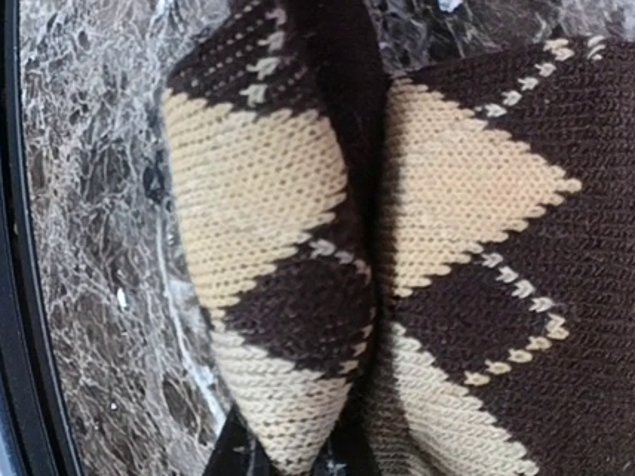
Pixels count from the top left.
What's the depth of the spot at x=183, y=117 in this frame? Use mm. 65 millimetres.
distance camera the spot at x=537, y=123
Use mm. 62 millimetres.
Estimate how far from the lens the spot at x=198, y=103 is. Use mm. 63 millimetres.
